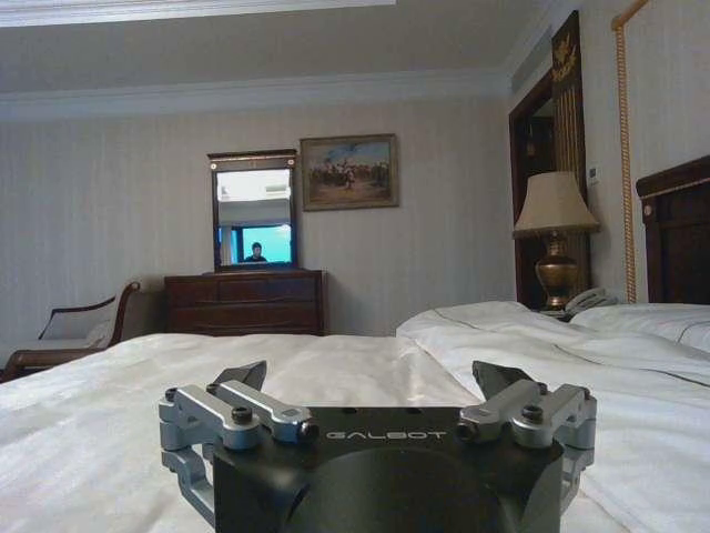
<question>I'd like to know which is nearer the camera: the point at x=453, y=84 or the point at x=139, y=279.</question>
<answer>the point at x=139, y=279</answer>
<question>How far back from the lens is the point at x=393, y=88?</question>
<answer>~3.50 m</answer>
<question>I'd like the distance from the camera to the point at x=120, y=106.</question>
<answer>~3.55 m</answer>
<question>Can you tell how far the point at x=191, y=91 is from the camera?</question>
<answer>~3.54 m</answer>
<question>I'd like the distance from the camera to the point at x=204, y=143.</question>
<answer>~3.53 m</answer>
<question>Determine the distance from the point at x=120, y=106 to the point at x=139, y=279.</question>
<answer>~1.64 m</answer>
